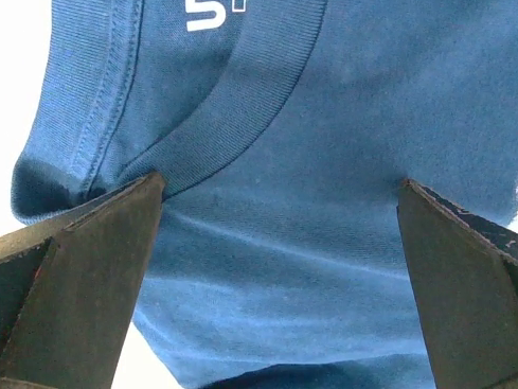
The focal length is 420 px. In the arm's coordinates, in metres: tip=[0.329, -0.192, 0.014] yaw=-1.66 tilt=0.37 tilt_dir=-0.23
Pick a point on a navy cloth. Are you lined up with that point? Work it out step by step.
Navy cloth: at (289, 47)
Spot straight below the gripper: (277, 186)
Error right in the picture ~ 0.003 m
Error up in the picture ~ 0.053 m
Picture right, in the arm's axes = (cos(yaw), sin(yaw)) = (cos(-1.66), sin(-1.66)) = (-0.089, -0.996)
Picture up, in the arm's axes = (-sin(yaw), cos(yaw)) = (0.996, -0.089)
Move = error right * picture right + error up * picture up = 0.003 * (-0.089, -0.996) + 0.053 * (0.996, -0.089) = (0.053, -0.008) m
Goal = tip + move = (0.329, -0.192) + (0.053, -0.008) = (0.382, -0.200) m
Length of the move = sqrt(0.053**2 + (-0.008)**2) = 0.054 m
Lined up (within 0.02 m)? 0.054 >= 0.02, so no
